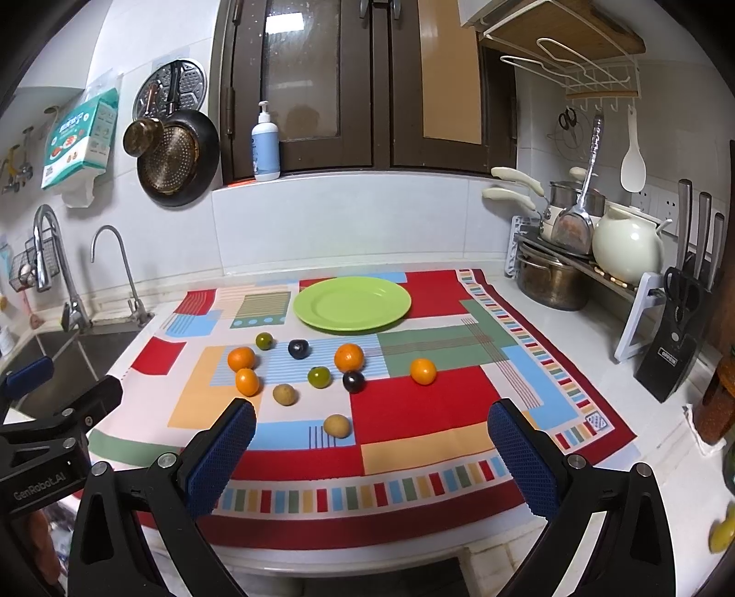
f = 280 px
Query: Let me know the depth of the empty green plate at [352, 302]. (in cm) Roughly is fine.
Result: 54 centimeters.
Query: Depth order question: does pixel [336, 526] come after the patterned cloth at [413, 413] going away from the camera? Return a boolean.
Result: False
Query: How far does pixel [333, 173] lie from the point of view of this shot? (in cm) Roughly is fine.
Result: 56 centimeters.
Query: Give me the direct distance from the patterned cloth at [413, 413] to the empty green plate at [352, 302]. (in cm) Roughly is fine.
Result: 28 centimeters.
Query: Could you tell me how far apart pixel [326, 425] and pixel [250, 142] really are? (in cm) Roughly is fine.
Result: 61 centimeters.
Query: Which is nearer to us in this shot, pixel [326, 425] or pixel [592, 240]?
Result: Pixel [326, 425].
Query: Using depth, how far is pixel [591, 229] from pixel [333, 173]? (in cm) Roughly is fine.
Result: 55 centimeters.
